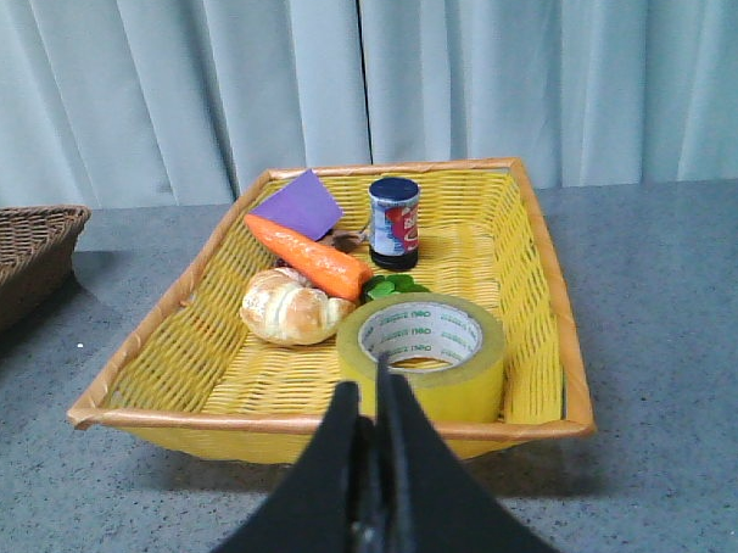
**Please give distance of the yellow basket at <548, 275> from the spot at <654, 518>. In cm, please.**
16.1 cm.

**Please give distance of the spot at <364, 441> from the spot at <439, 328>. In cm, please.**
35.0 cm.

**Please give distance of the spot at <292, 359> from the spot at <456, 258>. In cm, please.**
21.1 cm.

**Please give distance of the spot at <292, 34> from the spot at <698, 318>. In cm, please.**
52.1 cm.

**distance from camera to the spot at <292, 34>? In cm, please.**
70.2 cm.

